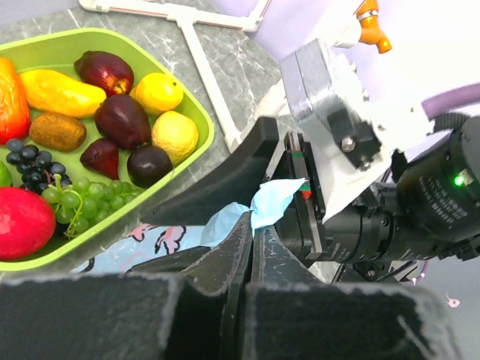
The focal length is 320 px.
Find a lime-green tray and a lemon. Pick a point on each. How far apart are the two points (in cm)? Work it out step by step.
Lime-green tray: at (48, 52), depth ≈ 47.7 cm
Lemon: at (173, 133), depth ≈ 49.7 cm
Difference across the image ≈ 21.8 cm
Depth difference = 49.7 − 47.7 = 2.0 cm
Straight-line distance = √(difference across the image² + depth difference²) = √(21.8² + 2.0²) = 21.9 cm
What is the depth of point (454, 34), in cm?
63.9
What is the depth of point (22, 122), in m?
0.43
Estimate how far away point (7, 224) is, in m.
0.32
